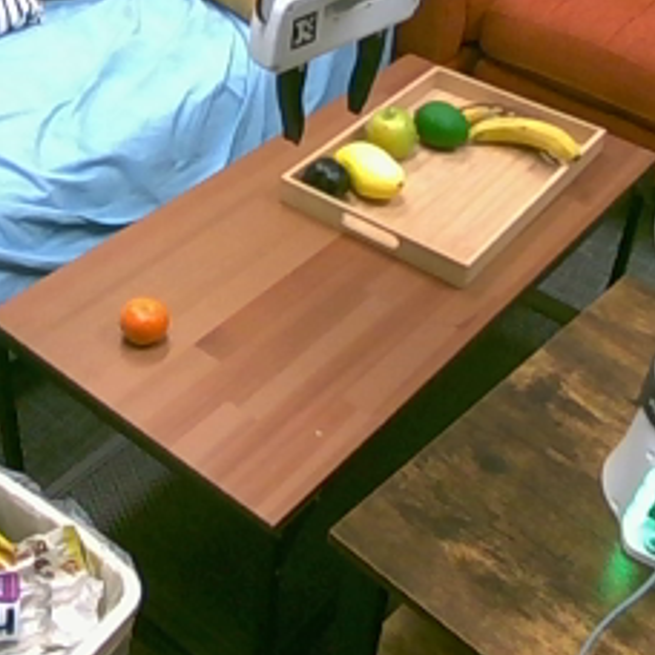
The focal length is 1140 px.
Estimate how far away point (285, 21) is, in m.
1.001
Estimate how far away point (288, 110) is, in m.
1.096
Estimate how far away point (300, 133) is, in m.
1.105
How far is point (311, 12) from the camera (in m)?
1.023
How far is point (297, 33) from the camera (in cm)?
101.9
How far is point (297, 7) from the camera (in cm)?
100.2
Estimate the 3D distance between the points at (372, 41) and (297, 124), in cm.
11.2
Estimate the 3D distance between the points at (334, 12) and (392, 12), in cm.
8.5
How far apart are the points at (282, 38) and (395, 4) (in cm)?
15.0
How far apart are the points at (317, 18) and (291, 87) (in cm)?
7.4
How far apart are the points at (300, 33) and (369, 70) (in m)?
0.136
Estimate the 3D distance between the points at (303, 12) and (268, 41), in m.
0.041
